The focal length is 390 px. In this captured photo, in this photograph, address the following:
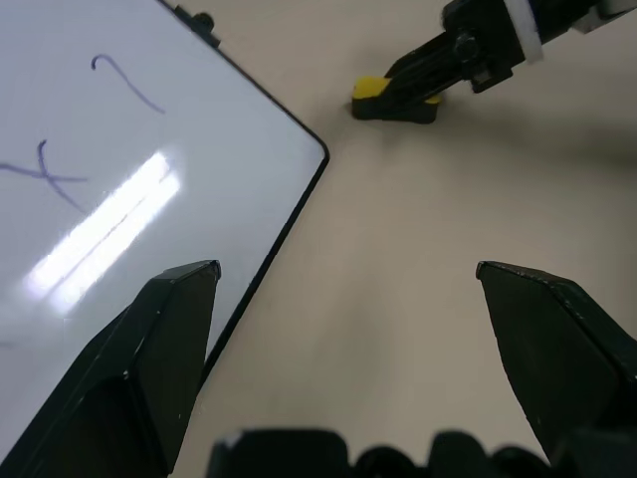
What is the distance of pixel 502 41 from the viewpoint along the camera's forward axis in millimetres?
240

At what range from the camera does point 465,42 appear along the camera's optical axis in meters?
0.243

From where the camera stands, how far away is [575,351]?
6.7cm

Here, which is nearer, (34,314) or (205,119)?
(34,314)

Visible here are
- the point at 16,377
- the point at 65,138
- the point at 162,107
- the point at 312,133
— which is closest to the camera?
the point at 16,377

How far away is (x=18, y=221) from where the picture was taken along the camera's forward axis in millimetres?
162

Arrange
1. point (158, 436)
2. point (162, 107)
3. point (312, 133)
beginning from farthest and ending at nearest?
point (312, 133) > point (162, 107) > point (158, 436)

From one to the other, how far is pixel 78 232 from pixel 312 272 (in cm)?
11.8

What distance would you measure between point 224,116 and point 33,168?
0.108m

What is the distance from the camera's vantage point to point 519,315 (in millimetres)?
85

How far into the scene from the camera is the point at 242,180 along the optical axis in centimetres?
23.3

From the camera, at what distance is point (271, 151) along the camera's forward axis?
0.253 metres

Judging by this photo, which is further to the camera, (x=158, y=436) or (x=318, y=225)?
(x=318, y=225)

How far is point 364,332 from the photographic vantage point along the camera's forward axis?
8.19 inches

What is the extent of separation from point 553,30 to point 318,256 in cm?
19.5

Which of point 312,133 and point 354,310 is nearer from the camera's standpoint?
point 354,310

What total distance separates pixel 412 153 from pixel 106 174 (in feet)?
0.672

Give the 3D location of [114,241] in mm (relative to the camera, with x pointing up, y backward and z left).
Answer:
(0, -181, 94)

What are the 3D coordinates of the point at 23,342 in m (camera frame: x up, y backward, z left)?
(-0.039, -0.149, 0.113)

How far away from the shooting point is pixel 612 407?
2.36 inches

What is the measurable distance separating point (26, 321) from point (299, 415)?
0.398ft

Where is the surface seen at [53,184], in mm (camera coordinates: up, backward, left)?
(25, -175, 119)

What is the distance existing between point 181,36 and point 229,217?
0.412 feet
